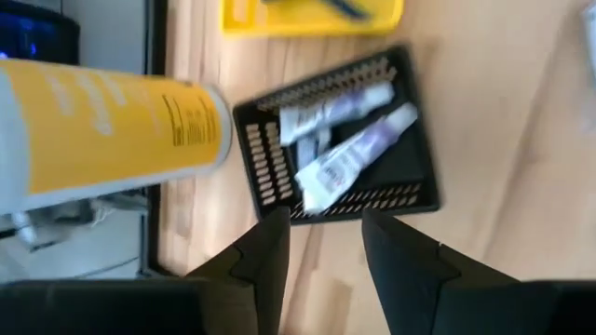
Q1. Depth to the black bin at (267,158), please. Report lengths in metres.
A1. 0.285 meters

Q2. Need the closer of the spot at pixel (43,270) and the spot at pixel (525,230) to the camera.
A2. The spot at pixel (525,230)

Q3. what depth is the spot at pixel (571,227) at
Report lengths in metres.
A3. 0.206 meters

Q4. Estimate depth: the spot at pixel (81,128). Report lengths in metres.
A4. 0.206 meters

Q5. Compared with the spot at pixel (137,227), is the spot at pixel (105,283) farther from the camera? Yes or no?
A5. No

Q6. What's the depth of the spot at pixel (331,205) in this frame, in metres?
A6. 0.237 meters

